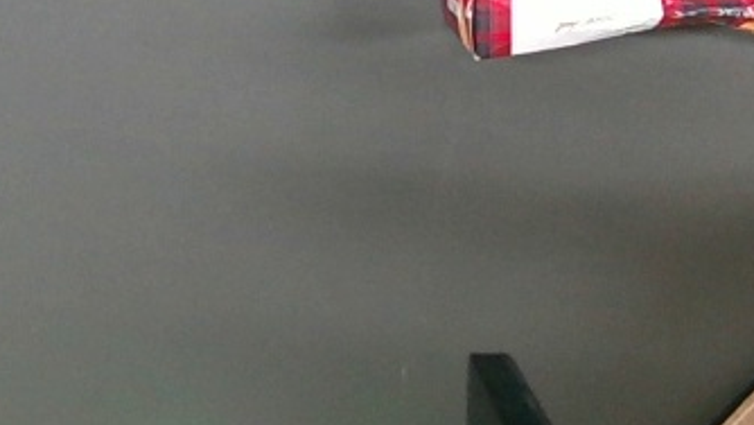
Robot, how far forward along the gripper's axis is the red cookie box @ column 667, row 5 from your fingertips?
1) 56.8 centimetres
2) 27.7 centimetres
2) 27.7 centimetres
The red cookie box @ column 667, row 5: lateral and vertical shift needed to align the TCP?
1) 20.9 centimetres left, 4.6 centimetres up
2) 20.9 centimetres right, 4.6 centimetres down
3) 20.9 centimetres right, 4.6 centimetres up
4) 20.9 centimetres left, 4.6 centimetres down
3) 20.9 centimetres right, 4.6 centimetres up
